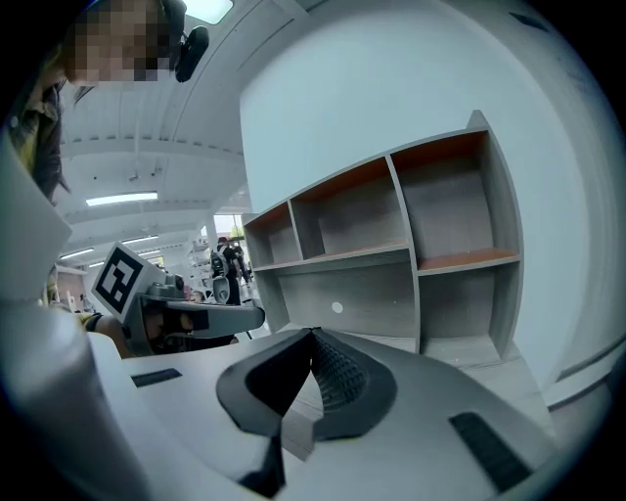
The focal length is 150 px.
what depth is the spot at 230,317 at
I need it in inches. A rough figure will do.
It's about 5 inches away.
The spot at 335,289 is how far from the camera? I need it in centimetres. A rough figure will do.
Depth: 58 centimetres.
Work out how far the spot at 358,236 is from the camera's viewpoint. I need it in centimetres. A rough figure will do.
It's 49 centimetres away.
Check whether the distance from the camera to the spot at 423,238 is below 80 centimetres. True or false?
True.
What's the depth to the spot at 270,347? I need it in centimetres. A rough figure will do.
It's roughly 8 centimetres from the lens.
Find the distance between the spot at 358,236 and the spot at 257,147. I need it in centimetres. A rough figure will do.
Just about 74 centimetres.
